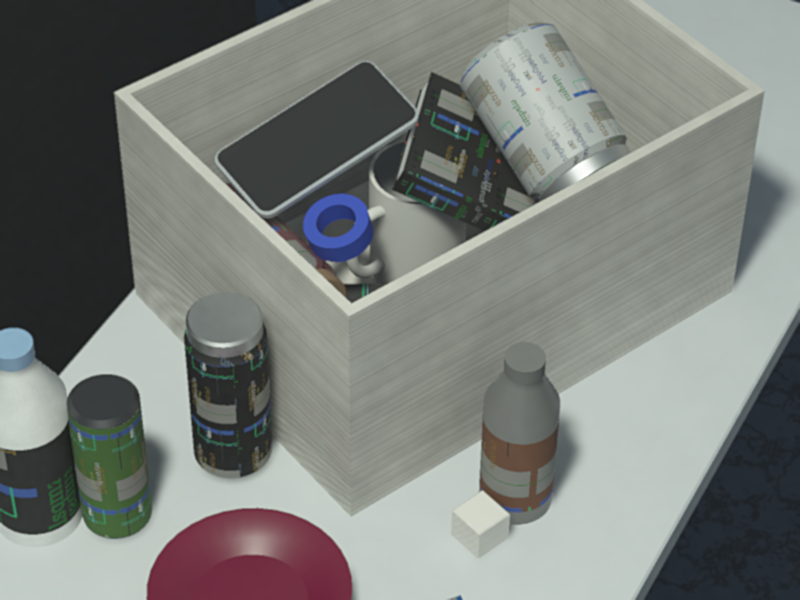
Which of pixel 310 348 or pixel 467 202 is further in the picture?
pixel 467 202

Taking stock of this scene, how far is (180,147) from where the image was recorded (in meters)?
1.67

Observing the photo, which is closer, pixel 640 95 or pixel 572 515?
pixel 572 515

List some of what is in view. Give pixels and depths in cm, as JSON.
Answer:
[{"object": "bottle", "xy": [520, 435], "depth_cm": 163.2}]

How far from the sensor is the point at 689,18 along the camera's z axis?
7.025 ft

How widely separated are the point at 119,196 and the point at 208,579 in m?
0.82

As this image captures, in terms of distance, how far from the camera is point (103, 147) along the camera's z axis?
232.8 centimetres

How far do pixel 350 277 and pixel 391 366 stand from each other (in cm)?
27.4

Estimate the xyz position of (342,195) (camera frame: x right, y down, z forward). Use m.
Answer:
(-0.045, -0.082, 1.767)

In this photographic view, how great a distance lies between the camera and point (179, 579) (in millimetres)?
1653

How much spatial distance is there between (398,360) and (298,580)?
184mm

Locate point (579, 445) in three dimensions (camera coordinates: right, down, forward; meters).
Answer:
(0.141, 0.114, 1.762)

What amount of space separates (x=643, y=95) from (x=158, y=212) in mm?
413

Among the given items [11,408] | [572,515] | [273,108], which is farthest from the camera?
[273,108]

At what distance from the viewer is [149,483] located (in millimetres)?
1684

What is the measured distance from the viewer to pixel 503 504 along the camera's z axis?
1692 millimetres

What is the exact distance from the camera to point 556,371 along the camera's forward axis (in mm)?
1777

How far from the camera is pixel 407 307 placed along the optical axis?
1.59 m
